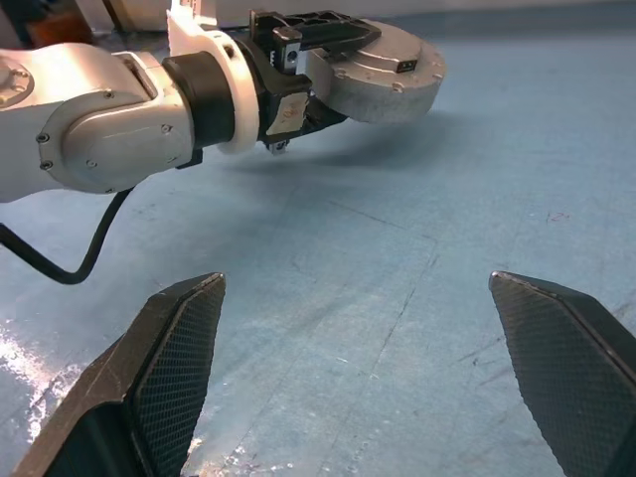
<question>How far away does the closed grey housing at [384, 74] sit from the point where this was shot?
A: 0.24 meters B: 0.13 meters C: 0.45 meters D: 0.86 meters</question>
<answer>A</answer>
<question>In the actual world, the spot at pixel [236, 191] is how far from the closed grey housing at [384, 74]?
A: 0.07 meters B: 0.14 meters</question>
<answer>B</answer>
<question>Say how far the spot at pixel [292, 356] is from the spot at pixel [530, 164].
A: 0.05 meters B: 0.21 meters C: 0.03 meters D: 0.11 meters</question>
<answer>B</answer>
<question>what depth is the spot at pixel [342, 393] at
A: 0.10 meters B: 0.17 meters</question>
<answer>B</answer>
